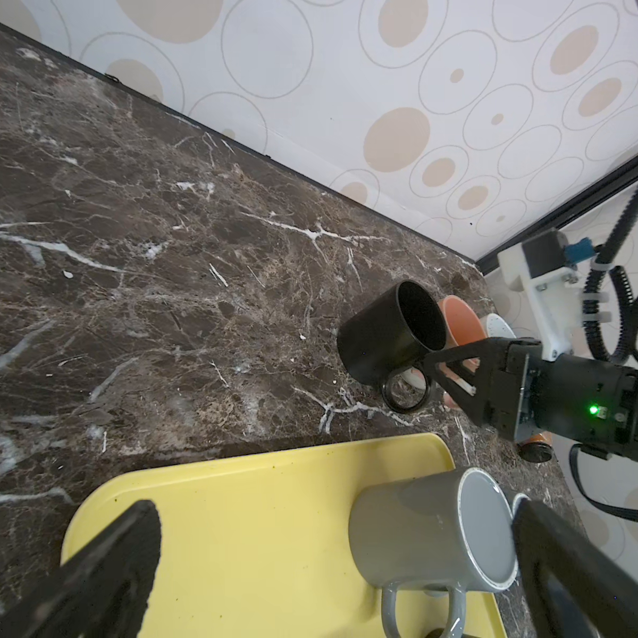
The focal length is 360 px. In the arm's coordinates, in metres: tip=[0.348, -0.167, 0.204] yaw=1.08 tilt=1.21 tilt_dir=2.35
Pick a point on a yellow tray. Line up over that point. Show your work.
Yellow tray: pixel (255, 572)
Going straight down, the gripper lands at: (136, 571)
Offset right in the picture ≈ 0.079 m
Offset up in the picture ≈ 0.000 m
Picture right, in the arm's axes = (cos(yaw), sin(yaw)) = (cos(1.08), sin(1.08)) = (0.471, 0.882)
Picture up, in the arm's axes = (-sin(yaw), cos(yaw)) = (-0.882, 0.471)
Move = offset right · picture right + offset up · picture up = 0.079 · (0.471, 0.882) + 0.000 · (-0.882, 0.471) = (0.037, 0.070) m
Target = tip + move = (0.348, -0.167) + (0.037, 0.070) = (0.385, -0.097) m
Length of the move = √(0.037² + 0.070²) = 0.079 m
Lined up before the move (within 0.02 m)? 0.079 ≥ 0.02, so no
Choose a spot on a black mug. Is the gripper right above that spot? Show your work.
Black mug: pixel (383, 340)
Going straight down, the gripper lands at: (136, 571)
Offset right in the picture ≈ 0.162 m
Offset up in the picture ≈ 0.186 m
Picture right, in the arm's axes = (cos(yaw), sin(yaw)) = (cos(1.08), sin(1.08)) = (0.471, 0.882)
Picture up, in the arm's axes = (-sin(yaw), cos(yaw)) = (-0.882, 0.471)
Move = offset right · picture right + offset up · picture up = 0.162 · (0.471, 0.882) + 0.186 · (-0.882, 0.471) = (-0.088, 0.230) m
Target = tip + move = (0.348, -0.167) + (-0.088, 0.230) = (0.260, 0.063) m
Length of the move = √((-0.088)² + 0.230²) = 0.246 m
Lined up (within 0.02 m)? 0.246 ≥ 0.02, so no
